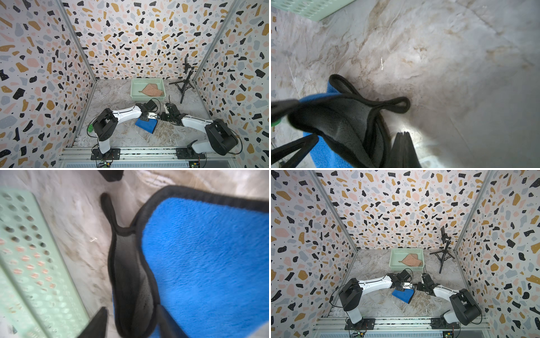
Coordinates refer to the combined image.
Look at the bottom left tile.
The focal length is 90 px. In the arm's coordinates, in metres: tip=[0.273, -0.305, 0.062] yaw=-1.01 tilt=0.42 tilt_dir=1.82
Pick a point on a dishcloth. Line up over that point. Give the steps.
Dishcloth: pixel (203, 257)
Spot straight below the gripper: (146, 281)
Offset right in the image ≈ 0.056 m
Offset up in the image ≈ 0.051 m
Image right, in the arm's axes = (cos(yaw), sin(yaw)) = (cos(-1.01), sin(-1.01)) = (0.532, -0.847)
Image up, in the arm's axes = (-sin(yaw), cos(yaw)) = (0.847, 0.532)
Move = offset right * image right + offset up * image up = 0.056 * (0.532, -0.847) + 0.051 * (0.847, 0.532) = (0.073, -0.020) m
Goal = tip + move = (0.273, -0.305) + (0.073, -0.020) = (0.346, -0.325) m
Distance to move = sqrt(0.073^2 + (-0.020)^2) = 0.076 m
Already lined up (within 0.02 m)? 0.076 >= 0.02, so no
